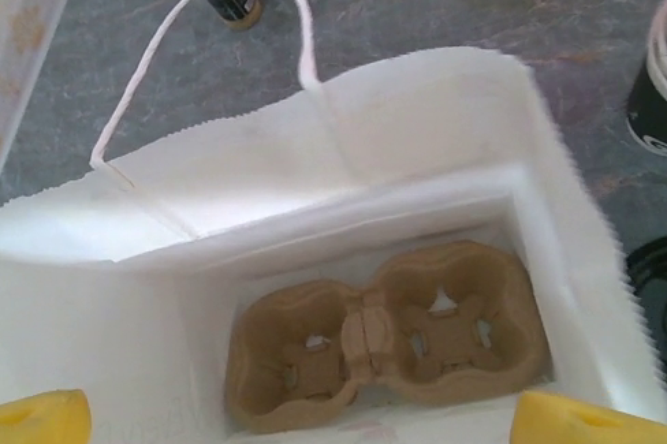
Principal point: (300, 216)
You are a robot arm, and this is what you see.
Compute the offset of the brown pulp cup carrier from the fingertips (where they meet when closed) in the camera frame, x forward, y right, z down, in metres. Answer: (0.252, 0.054, 0.043)
